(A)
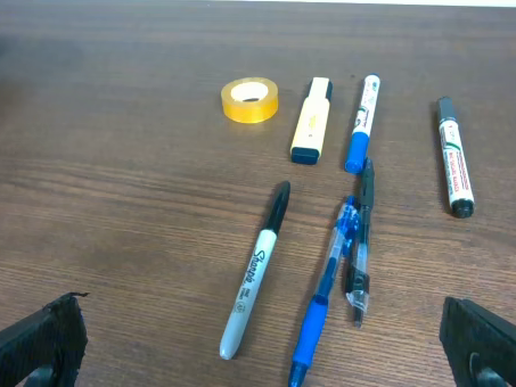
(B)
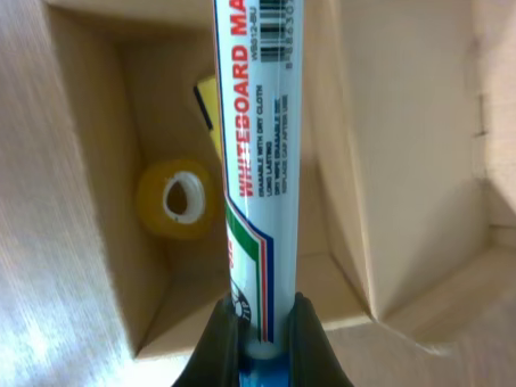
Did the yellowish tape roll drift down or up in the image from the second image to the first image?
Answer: up
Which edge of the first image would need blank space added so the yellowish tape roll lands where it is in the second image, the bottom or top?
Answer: top
